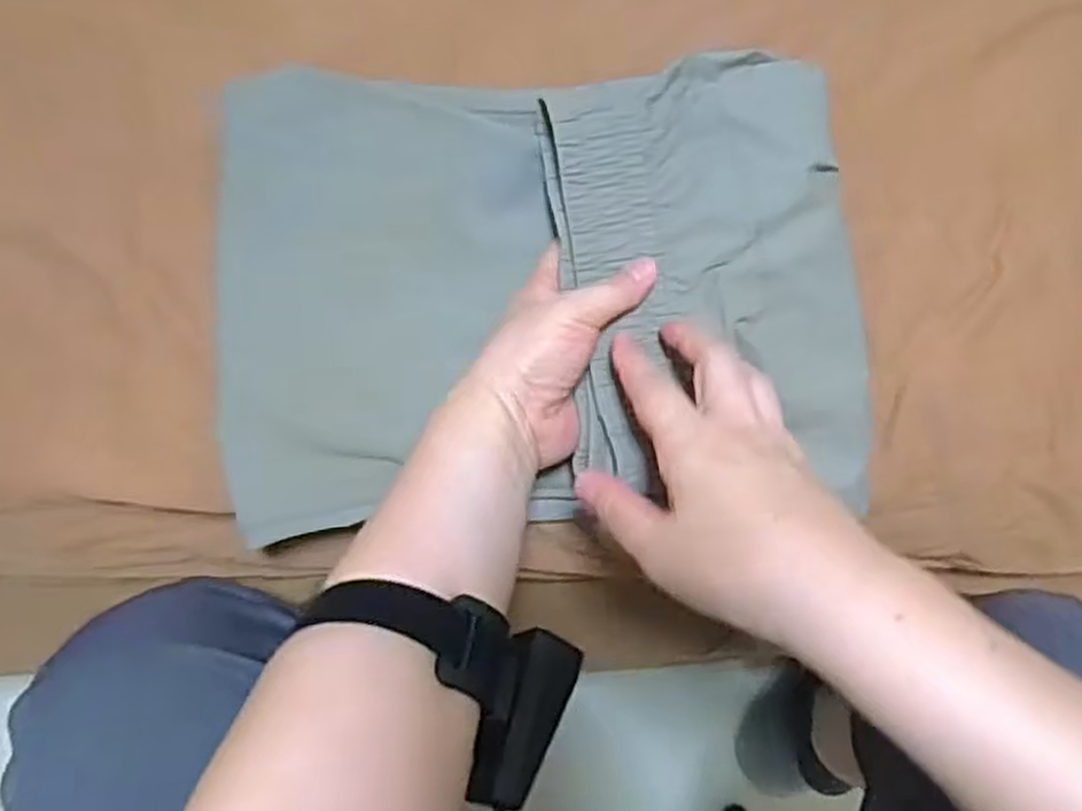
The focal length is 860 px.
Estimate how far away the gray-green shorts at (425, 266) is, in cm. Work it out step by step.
Endpoints: (219, 299), (860, 299)
Real size ≈ 35.8 cm
Size in pixels = 860 - 219 = 641 px
Distance = focal length · real size / size in pixels = 860 · 35.8 / 641 = 48.0 cm
